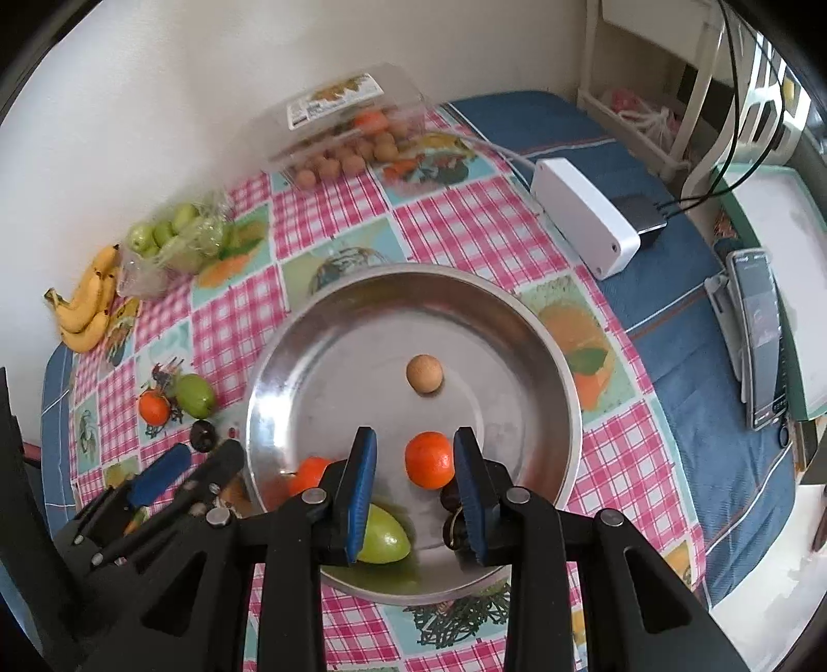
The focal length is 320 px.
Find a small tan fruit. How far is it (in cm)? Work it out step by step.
Location: (424, 373)
Endpoints: (410, 359), (440, 389)
Apparent span = sqrt((440 - 410)**2 + (389 - 359)**2) = 42 px
True span ~ 2.8 cm
Depth = focal length * true span / apparent span = 320 * 2.8 / 42 = 21.3 cm
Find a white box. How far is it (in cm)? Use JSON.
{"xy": [584, 225], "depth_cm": 22.1}
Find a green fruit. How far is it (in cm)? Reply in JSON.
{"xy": [384, 535], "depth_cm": 17.6}
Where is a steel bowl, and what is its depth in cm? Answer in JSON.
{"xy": [548, 352], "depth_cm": 19.2}
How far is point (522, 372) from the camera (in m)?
0.21
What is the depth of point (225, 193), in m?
0.30
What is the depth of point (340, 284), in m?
0.23
